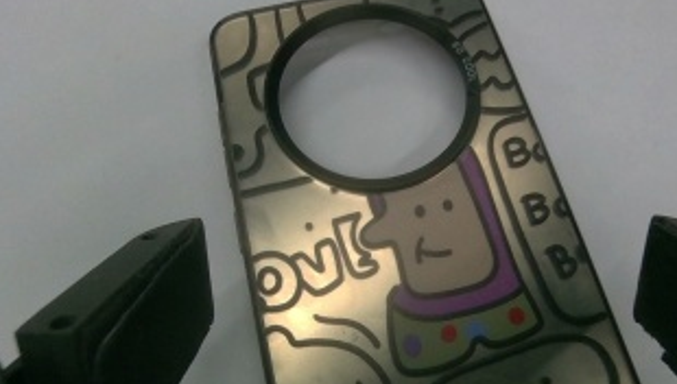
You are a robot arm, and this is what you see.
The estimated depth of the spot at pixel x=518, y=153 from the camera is 12 cm.
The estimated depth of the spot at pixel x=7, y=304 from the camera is 13 cm.
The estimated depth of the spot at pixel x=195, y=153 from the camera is 14 cm.
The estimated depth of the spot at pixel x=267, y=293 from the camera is 11 cm.
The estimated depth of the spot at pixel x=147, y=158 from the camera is 14 cm.
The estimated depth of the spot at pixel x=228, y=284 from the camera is 12 cm.
